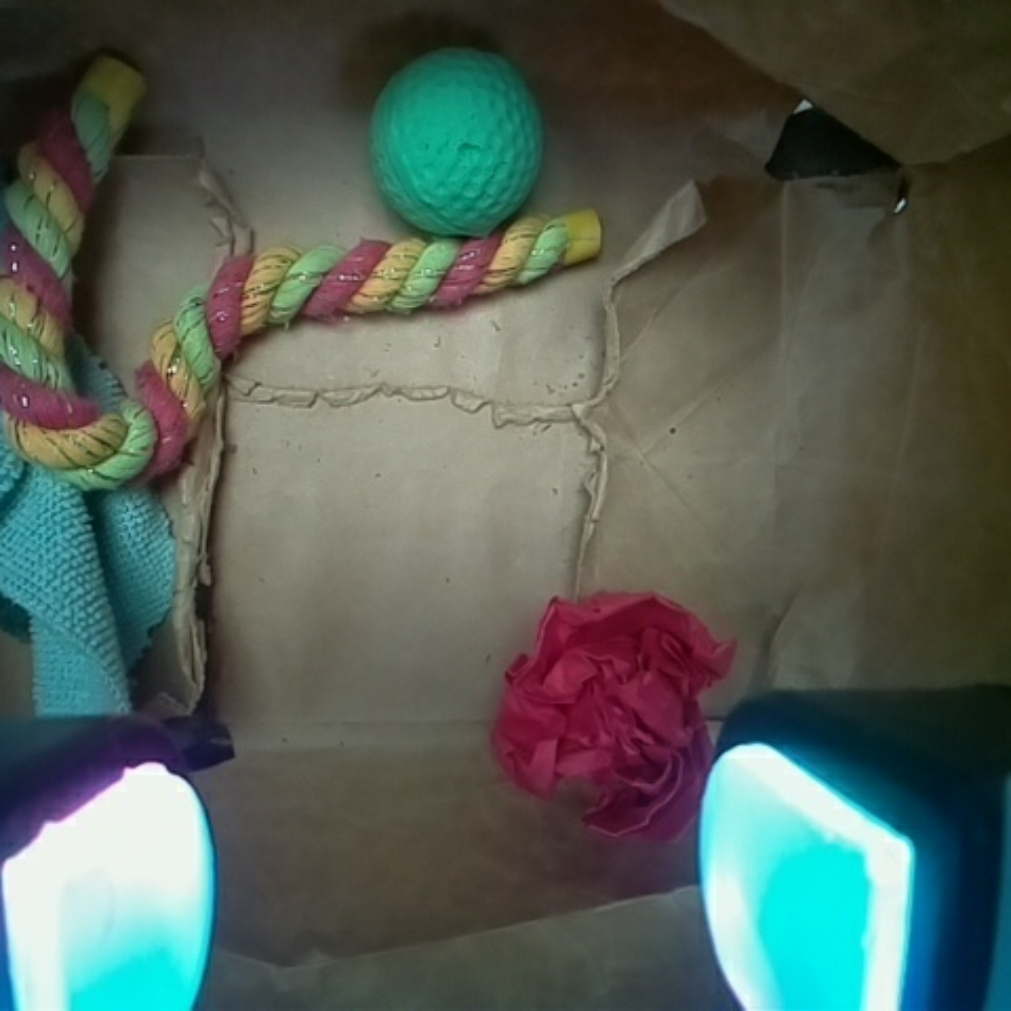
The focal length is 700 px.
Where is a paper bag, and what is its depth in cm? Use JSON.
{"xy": [401, 525], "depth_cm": 20.3}
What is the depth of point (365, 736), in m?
0.206
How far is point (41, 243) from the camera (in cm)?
16.1
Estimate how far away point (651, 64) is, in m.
0.177
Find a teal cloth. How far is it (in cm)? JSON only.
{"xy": [11, 474], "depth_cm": 15.4}
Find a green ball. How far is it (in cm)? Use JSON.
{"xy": [458, 142], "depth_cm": 15.6}
